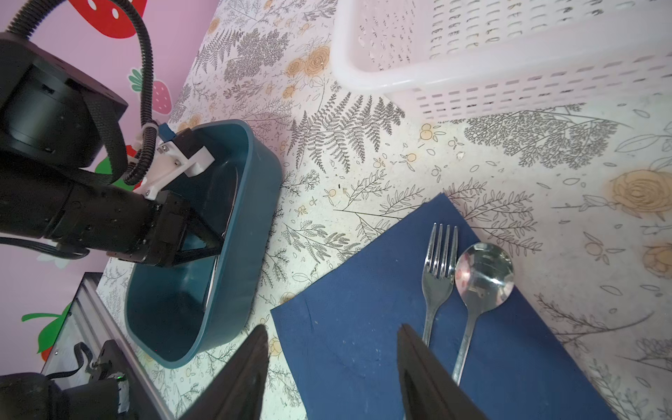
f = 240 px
> depth of the spoon near (485, 272)
(A) 164 mm (B) 111 mm (C) 75 mm
A
> Depth check: which is nearer the camera, the spot at (457, 104) or the napkin near (345, 327)?
(A) the napkin near (345, 327) (B) the spot at (457, 104)
B
> which one is more distant the spot at (327, 97) or the fork near (438, 280)
(A) the fork near (438, 280) (B) the spot at (327, 97)
B
> Depth comparison between the spot at (372, 294) and the spot at (259, 240): which is farther?
(A) the spot at (259, 240) (B) the spot at (372, 294)
A
> Which is the more faraway one, the spot at (67, 391) or the spot at (571, 357)?
(A) the spot at (571, 357) (B) the spot at (67, 391)
B
